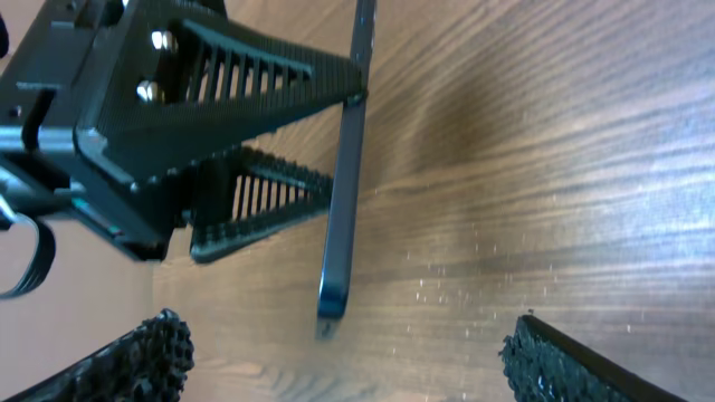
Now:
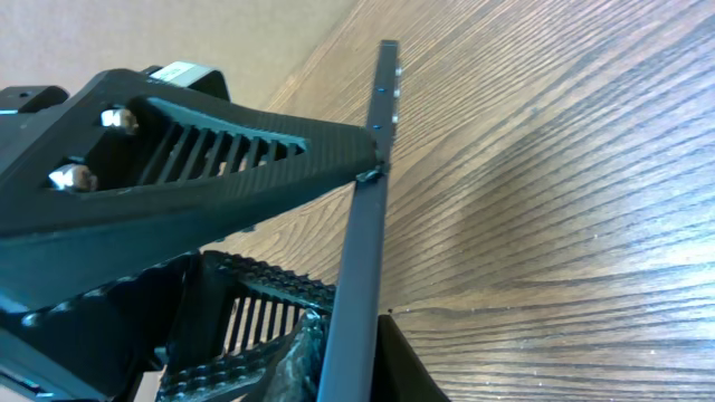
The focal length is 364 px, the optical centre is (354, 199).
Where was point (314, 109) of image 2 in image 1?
[286, 17]
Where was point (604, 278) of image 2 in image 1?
[528, 147]
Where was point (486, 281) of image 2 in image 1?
[440, 161]
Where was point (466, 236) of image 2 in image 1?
[425, 125]
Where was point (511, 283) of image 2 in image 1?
[459, 159]
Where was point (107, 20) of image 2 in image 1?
out of view
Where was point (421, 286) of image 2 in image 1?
[387, 171]
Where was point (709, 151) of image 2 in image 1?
[613, 38]
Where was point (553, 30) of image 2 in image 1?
out of view
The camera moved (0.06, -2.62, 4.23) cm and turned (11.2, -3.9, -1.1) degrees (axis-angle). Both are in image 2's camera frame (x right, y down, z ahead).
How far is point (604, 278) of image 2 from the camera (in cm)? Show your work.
Same point in image 1: (528, 147)
Lens distortion: small
With the camera's turn undone = (528, 147) rotated by (-11.2, 3.9, 1.1) degrees = (558, 222)
Disparity in y = 222 − 278 = -56 px
Pixels from centre = 222 − 199 = 23 px
Depth = (focal length × move down − pixels from centre × move ahead) / disparity = (364 × (-2.62) − 23 × 4.23) / (-56) = (-953.68 − 97.29) / (-56) = -1050.97 / (-56) = 18.8 cm
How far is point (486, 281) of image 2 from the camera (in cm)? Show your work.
Same point in image 1: (440, 161)
Lens distortion: small
With the camera's turn undone = (440, 161) rotated by (-11.2, 3.9, 1.1) degrees = (467, 234)
Disparity in y = 234 − 281 = -47 px
Pixels from centre = 234 − 199 = 35 px
Depth = (focal length × move down − pixels from centre × move ahead) / disparity = (364 × (-2.62) − 35 × 4.23) / (-47) = (-953.68 − 148.05) / (-47) = -1101.73 / (-47) = 23.4 cm
